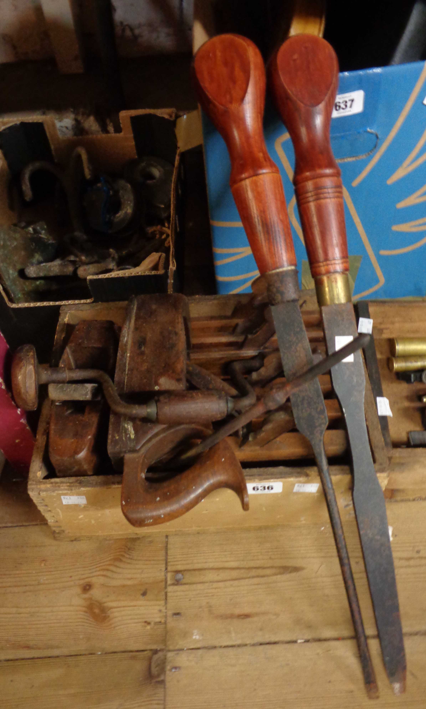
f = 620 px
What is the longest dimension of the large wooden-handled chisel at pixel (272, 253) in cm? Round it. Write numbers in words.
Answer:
sixty-one centimetres
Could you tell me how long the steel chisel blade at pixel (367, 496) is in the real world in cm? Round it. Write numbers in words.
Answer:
thirty-seven centimetres
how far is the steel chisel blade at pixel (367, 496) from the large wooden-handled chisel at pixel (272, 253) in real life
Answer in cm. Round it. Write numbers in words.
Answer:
twenty-five centimetres
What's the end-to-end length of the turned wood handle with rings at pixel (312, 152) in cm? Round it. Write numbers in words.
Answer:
twenty-five centimetres
